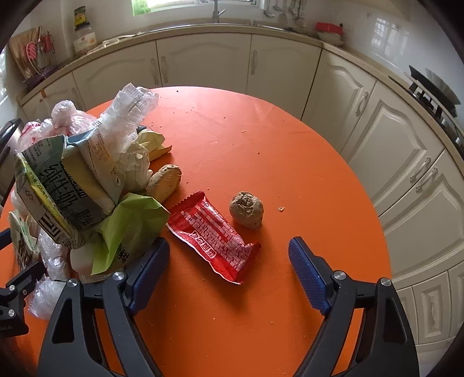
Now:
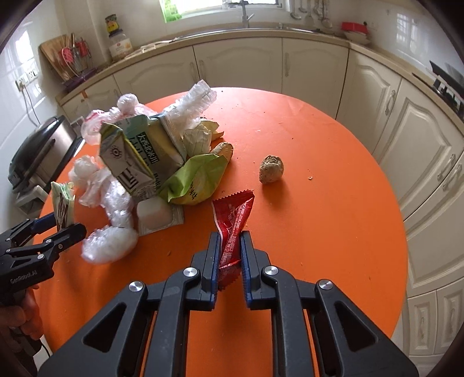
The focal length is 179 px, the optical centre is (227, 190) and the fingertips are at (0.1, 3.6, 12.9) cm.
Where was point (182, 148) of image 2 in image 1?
[113, 182]
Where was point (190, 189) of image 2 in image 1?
[119, 251]
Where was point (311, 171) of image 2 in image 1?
[281, 198]
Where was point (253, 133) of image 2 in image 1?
[208, 146]
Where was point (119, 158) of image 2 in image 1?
[34, 202]
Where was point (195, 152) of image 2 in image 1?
[129, 184]
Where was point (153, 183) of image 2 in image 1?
[74, 236]
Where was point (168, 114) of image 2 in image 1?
[92, 134]
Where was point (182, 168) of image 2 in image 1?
[110, 218]
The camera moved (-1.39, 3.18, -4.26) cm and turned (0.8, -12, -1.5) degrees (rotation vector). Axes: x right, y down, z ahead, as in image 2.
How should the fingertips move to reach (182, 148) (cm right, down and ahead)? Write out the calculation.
Match in image 1: (113, 182)
Lens distortion: significant, but it mostly cancels in the depth
With the camera's turn undone = (113, 182) rotated by (-0.8, 12, 1.5) degrees = (160, 183)
Parallax in y = 183 - 148 = 35 px
Pixels from centre = 183 - 190 = -7 px
Depth = (focal length * move down - pixels from centre * move ahead) / parallax = (179 * 3.18 - (-7) * (-4.26)) / 35 = (569.22 - 29.82) / 35 = 539.4 / 35 = 15.4 cm
Right of the camera ≈ -4.1 cm
Down from the camera ≈ -3.8 cm
Offset = (right, down, depth) - fingertips = (-4.1, -3.8, 15.4) - (0.1, 3.6, 12.9) = (-4.2, -7.4, 2.5) cm
Would the fingertips close on that exact spot? no
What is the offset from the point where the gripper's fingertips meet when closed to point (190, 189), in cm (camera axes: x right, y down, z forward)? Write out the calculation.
Match in image 1: (119, 251)
Lens distortion: too large to triangulate
Estimated depth ≈ 14.8 cm
Right of the camera = (x - centre x) * depth / focal length = (190 - 227) * 14.8 / 179 = -3.1 cm
Down from the camera = (y - centre y) * depth / focal length = (189 - 190) * 14.8 / 179 = -0.1 cm
Offset = (right, down, depth) - fingertips = (-3.1, -0.1, 14.8) - (0.1, 3.6, 12.9) = (-3.2, -3.7, 1.9) cm
Would the fingertips close on that exact spot? no
